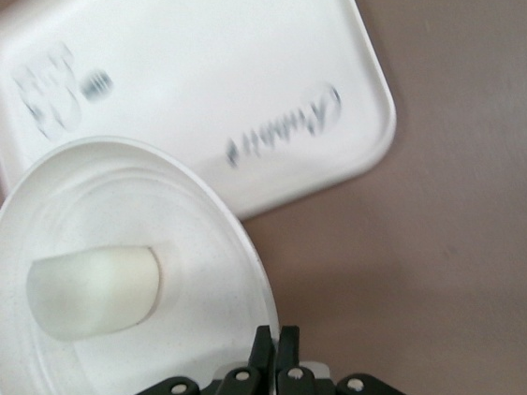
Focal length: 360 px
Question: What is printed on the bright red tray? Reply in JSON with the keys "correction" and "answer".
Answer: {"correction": "The tray is white, not red.", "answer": "Dark markings that look like a drawing and some lettering"}

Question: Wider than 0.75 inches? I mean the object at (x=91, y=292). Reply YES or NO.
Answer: YES

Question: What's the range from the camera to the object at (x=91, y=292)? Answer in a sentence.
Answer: The camera is separated from the object at (x=91, y=292) by 7 inches.

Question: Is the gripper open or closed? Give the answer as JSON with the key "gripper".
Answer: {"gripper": "closed"}

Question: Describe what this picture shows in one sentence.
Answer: A black gripper is over a brown surface, near a round white dish holding a pale, smooth, rounded object, with a white tray bearing dark markings next to it.

